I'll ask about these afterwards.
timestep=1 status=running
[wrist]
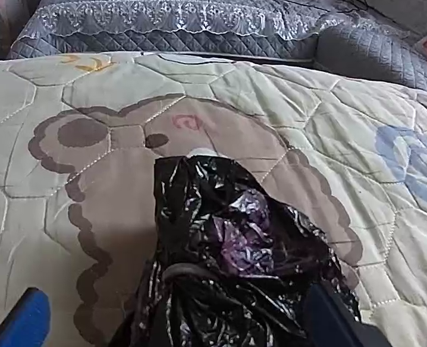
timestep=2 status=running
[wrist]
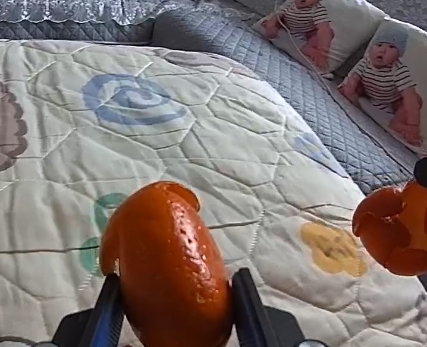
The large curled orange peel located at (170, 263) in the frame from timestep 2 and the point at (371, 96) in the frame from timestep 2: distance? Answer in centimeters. The distance is about 111.3cm.
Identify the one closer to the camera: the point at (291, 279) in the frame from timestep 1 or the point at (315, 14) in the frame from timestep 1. Going with the point at (291, 279) in the frame from timestep 1.
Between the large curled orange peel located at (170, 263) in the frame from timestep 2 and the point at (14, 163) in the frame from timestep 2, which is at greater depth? Farther: the point at (14, 163) in the frame from timestep 2
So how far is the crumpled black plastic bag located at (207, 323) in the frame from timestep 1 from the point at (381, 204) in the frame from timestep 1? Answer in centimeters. Roughly 18.3cm.
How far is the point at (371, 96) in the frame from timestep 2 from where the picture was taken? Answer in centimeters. It's 105.6cm away.
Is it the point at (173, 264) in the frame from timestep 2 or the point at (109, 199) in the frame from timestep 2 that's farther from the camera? Farther: the point at (109, 199) in the frame from timestep 2
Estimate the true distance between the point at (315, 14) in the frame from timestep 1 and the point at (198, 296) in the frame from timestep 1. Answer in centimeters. Close to 130.6cm.
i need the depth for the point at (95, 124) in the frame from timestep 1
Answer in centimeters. The depth is 26.9cm.
